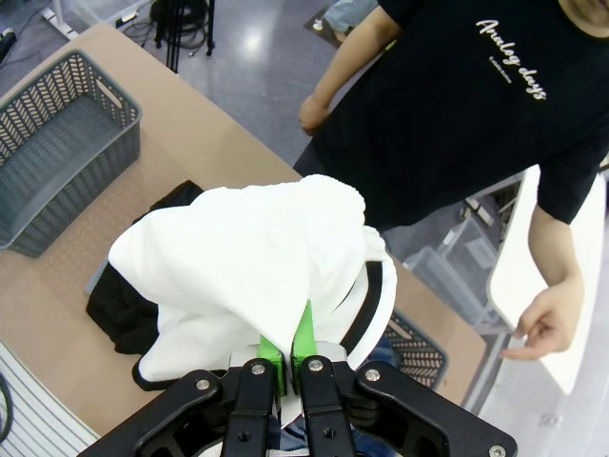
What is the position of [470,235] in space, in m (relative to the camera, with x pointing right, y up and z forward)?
(0.967, 0.006, 1.857)

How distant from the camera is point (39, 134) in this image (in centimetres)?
50.2

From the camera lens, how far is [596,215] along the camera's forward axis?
43.86 inches

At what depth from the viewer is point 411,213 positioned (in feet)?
2.29

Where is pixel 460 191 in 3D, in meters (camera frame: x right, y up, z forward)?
(0.283, 0.081, 0.582)

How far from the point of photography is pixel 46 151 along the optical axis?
50.1 centimetres

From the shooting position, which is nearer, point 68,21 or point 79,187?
point 79,187

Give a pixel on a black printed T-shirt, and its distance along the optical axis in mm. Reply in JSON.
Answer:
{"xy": [476, 105], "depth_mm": 433}

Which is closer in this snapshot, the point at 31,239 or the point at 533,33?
the point at 533,33

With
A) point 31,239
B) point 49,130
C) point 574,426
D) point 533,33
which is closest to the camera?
point 533,33

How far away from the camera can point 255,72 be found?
5.740ft

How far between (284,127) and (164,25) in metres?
0.89

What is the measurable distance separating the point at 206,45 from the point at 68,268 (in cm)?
166.6

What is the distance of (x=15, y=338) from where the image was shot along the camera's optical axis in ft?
1.36

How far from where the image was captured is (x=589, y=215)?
1081 mm

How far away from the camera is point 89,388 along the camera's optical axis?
0.45 meters

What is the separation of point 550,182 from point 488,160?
0.371 ft

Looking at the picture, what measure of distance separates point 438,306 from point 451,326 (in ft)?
0.19
